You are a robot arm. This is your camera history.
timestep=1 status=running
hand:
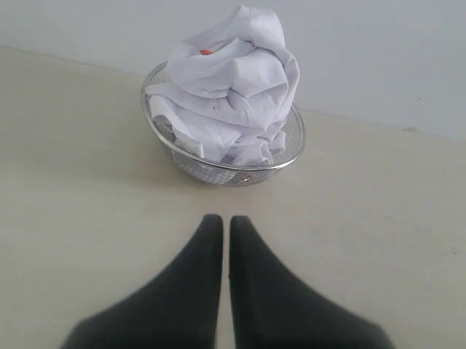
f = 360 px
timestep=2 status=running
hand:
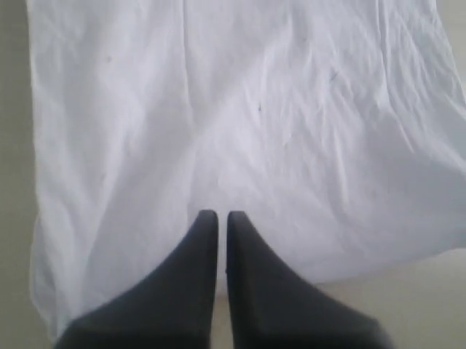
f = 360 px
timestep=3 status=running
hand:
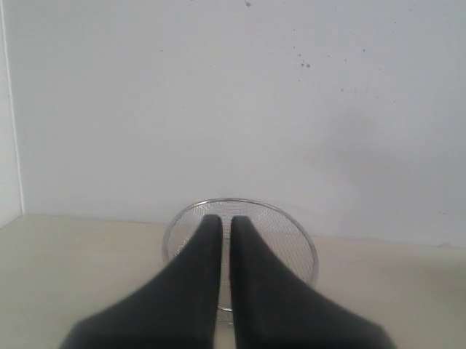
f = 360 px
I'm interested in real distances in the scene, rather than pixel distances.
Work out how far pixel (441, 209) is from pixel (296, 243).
The distance separating pixel (441, 209) and pixel (296, 243) is roughly 295 mm.
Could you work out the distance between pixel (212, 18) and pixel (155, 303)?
A straight line from pixel (212, 18) to pixel (155, 303) would be 584 mm long.
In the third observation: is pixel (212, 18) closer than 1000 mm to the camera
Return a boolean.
true
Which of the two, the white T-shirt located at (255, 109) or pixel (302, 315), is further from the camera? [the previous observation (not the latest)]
Comparing the white T-shirt located at (255, 109) with pixel (302, 315), the object at greater depth is the white T-shirt located at (255, 109).
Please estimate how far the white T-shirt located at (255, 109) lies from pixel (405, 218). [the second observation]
The 3D distance between the white T-shirt located at (255, 109) and pixel (405, 218) comes to 203 mm.
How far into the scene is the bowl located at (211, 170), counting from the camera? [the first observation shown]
From where the picture was taken, the bowl located at (211, 170) is about 376 mm away.
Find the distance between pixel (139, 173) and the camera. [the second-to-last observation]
The scene depth at pixel (139, 173) is 245 mm.
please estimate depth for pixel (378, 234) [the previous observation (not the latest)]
The z-distance from the camera to pixel (378, 234) is 346 mm.
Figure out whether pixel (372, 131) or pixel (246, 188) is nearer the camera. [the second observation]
For pixel (246, 188) versus pixel (372, 131), closer to the camera is pixel (246, 188).
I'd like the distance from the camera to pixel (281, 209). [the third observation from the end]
The image puts pixel (281, 209) at a depth of 410 mm.
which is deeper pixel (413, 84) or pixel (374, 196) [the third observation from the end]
Of the two, pixel (413, 84) and pixel (374, 196), the farther is pixel (413, 84).
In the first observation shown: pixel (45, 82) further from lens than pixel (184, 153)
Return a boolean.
true
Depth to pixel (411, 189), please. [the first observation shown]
Seen from the camera, pixel (411, 189) lies at a depth of 507 mm.
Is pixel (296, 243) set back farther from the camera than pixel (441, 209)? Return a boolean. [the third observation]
false
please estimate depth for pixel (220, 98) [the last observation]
The camera is separated from pixel (220, 98) by 630 mm.
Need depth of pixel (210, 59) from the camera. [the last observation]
From the look of it, pixel (210, 59) is 612 mm from the camera.
